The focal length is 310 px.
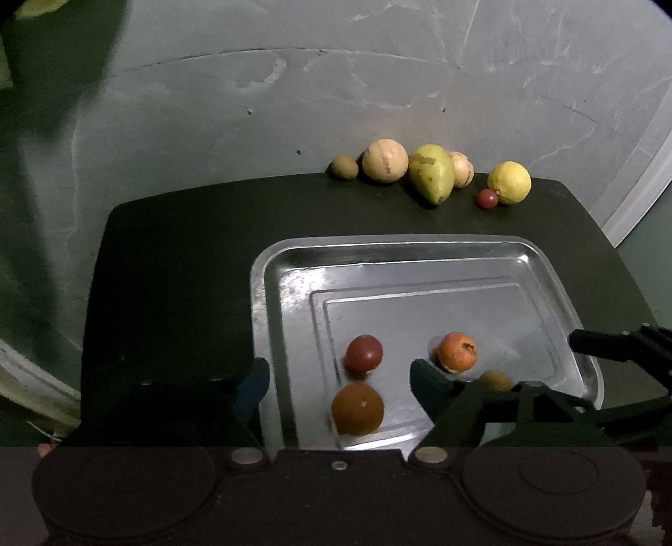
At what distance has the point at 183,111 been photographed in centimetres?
23.4

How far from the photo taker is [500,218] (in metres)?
0.350

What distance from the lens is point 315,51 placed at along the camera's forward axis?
0.733ft

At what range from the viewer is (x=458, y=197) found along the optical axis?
0.356 metres

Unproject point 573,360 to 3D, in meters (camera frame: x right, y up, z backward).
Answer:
(0.241, -0.078, -0.245)

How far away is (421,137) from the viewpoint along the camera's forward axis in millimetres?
335

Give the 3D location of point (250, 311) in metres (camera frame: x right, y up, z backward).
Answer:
(-0.067, -0.021, -0.234)

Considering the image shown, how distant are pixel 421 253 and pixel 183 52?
285mm

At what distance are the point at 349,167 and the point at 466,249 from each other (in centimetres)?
15.3

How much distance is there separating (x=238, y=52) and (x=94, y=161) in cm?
18.4

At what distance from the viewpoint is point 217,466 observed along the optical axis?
0.051 meters

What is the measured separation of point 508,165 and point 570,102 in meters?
0.178

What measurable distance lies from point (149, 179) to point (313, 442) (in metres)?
0.297

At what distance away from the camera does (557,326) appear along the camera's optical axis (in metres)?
0.264

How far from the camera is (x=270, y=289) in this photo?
238 millimetres

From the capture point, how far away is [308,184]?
1.075 feet

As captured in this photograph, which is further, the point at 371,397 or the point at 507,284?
the point at 507,284

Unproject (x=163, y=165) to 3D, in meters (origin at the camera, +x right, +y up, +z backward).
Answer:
(-0.180, 0.123, -0.270)

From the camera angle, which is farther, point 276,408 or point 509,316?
point 509,316

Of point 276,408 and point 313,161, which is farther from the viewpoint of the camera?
point 313,161

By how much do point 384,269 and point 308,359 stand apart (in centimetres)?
10.5
